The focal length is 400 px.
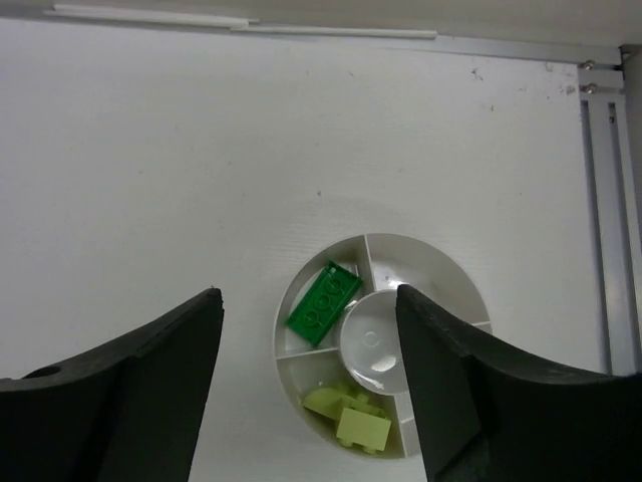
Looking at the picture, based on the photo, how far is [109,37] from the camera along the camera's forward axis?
0.42m

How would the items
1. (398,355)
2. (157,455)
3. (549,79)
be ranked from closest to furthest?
(157,455), (398,355), (549,79)

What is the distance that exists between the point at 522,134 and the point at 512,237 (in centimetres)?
11.1

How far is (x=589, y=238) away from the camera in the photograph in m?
0.38

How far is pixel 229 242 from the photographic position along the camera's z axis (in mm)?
370

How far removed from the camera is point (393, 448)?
25.0 cm

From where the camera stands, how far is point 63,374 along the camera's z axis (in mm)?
72

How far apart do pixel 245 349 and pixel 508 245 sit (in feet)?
0.86

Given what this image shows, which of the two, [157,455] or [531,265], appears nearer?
[157,455]

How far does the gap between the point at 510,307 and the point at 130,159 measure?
38.8 centimetres

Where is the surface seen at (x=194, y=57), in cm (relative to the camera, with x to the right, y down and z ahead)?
(-13.6, -19.5, 41.4)

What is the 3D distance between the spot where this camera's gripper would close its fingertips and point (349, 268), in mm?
140

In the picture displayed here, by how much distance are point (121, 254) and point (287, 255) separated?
0.15m

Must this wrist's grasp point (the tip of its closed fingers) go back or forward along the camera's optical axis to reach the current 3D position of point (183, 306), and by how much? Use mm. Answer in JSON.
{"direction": "back", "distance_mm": 28}

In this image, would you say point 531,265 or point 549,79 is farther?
point 549,79

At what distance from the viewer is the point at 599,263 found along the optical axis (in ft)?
1.27

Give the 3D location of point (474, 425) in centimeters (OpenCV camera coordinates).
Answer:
(2.8, 3.3, 7.3)

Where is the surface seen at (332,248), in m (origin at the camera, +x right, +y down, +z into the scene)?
(0.007, 0.003, 0.276)

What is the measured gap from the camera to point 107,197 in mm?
377

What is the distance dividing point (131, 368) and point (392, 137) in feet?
1.19

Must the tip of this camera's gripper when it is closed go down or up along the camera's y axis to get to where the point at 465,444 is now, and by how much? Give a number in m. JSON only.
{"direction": "down", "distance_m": 0.020}

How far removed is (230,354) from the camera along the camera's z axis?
34.7 cm

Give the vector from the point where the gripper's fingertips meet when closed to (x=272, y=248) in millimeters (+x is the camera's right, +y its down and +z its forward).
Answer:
(-42, -15, 220)

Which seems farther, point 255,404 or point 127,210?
point 127,210

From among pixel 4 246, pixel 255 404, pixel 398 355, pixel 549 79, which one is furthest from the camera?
pixel 549 79

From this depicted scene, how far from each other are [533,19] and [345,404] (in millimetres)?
436

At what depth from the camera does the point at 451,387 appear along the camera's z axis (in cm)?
8.5
